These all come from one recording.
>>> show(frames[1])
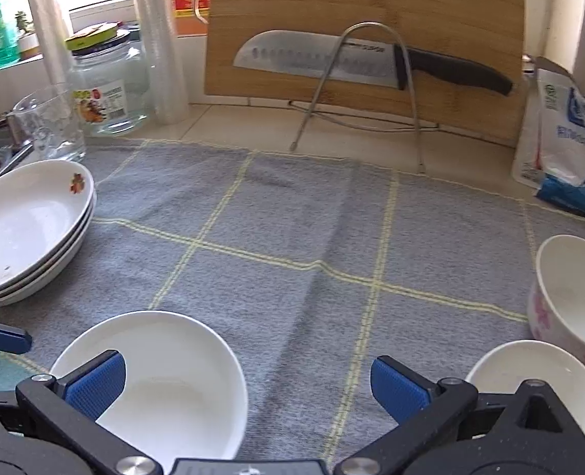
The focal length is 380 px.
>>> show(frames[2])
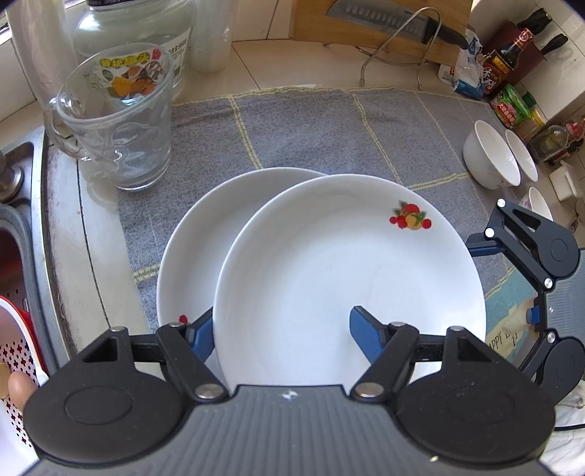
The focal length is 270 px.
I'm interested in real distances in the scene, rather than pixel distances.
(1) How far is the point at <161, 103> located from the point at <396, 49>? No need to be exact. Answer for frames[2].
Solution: ~13 inches
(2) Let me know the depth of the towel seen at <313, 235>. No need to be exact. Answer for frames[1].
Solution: I'd say 13 inches.
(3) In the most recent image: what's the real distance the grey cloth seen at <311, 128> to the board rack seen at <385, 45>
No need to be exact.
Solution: Approximately 7 inches.
